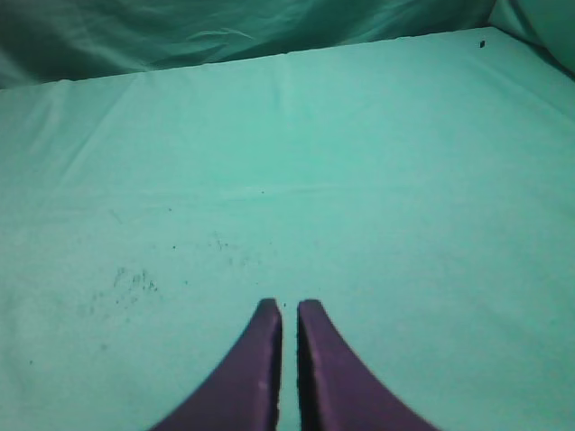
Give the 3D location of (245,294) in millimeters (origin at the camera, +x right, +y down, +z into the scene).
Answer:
(-29, 55, 310)

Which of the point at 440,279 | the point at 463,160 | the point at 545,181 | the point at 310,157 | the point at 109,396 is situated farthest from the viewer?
the point at 310,157

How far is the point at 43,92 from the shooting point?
2.246ft

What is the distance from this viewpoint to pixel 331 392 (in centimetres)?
7.5

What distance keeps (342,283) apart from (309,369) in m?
0.219

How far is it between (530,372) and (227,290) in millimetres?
190

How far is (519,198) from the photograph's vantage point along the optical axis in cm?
34.1

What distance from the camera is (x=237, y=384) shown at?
0.077 meters

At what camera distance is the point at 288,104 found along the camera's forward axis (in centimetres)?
52.7

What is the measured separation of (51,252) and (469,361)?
0.331 meters

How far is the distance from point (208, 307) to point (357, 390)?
0.241 meters

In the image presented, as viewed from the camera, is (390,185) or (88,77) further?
(88,77)

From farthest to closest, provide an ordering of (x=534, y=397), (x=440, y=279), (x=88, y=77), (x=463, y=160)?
1. (x=88, y=77)
2. (x=463, y=160)
3. (x=440, y=279)
4. (x=534, y=397)

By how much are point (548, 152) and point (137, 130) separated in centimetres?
43.5

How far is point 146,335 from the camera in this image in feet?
0.973

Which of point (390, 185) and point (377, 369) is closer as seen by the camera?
point (377, 369)

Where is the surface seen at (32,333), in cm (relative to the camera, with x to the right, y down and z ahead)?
(-17.6, 8.1, 31.3)

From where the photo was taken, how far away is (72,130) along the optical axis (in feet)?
1.844

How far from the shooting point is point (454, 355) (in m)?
0.252

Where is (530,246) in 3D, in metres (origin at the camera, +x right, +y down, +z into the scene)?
(0.164, 0.021, 0.303)

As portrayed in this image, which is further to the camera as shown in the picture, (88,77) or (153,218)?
(88,77)

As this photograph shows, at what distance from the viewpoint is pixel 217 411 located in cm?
6.9

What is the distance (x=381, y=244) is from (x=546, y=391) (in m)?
0.134
